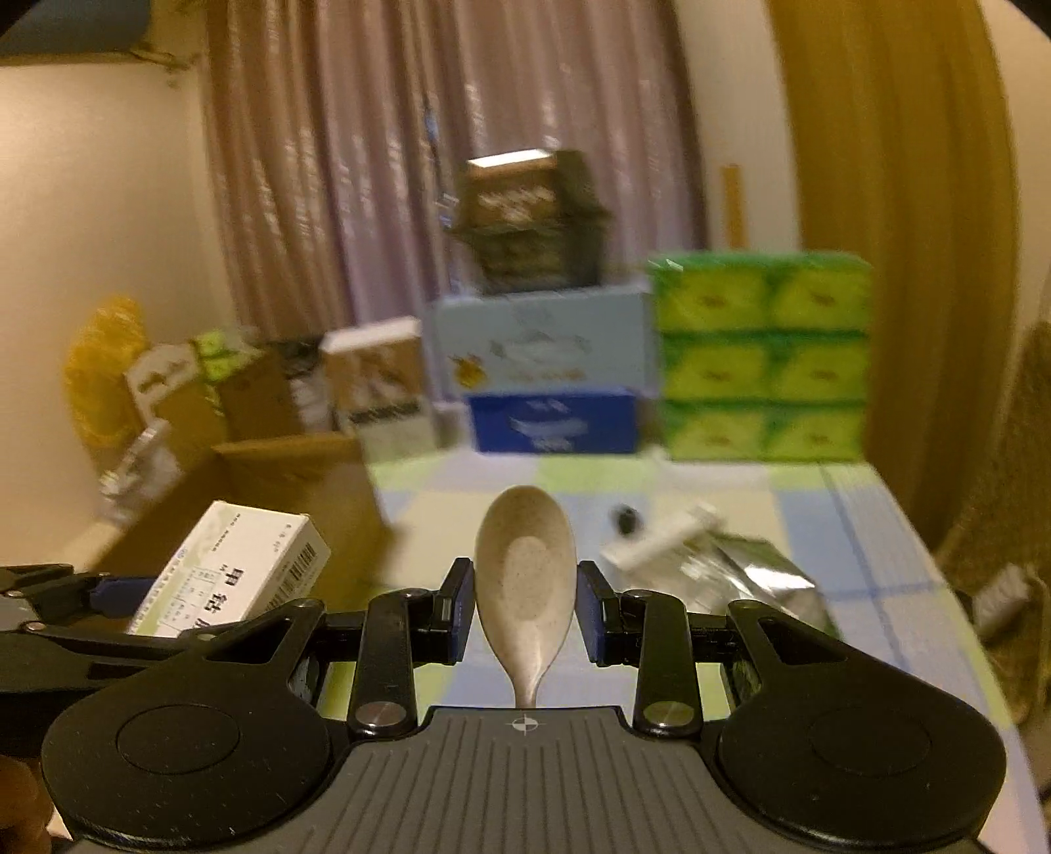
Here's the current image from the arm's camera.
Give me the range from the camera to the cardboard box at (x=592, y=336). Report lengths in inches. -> 22.4 inches
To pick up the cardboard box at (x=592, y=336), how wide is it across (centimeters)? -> 12.3 centimeters
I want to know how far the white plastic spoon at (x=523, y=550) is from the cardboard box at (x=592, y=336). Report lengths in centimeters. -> 46.0 centimeters
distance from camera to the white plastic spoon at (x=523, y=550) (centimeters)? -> 14.9 centimeters
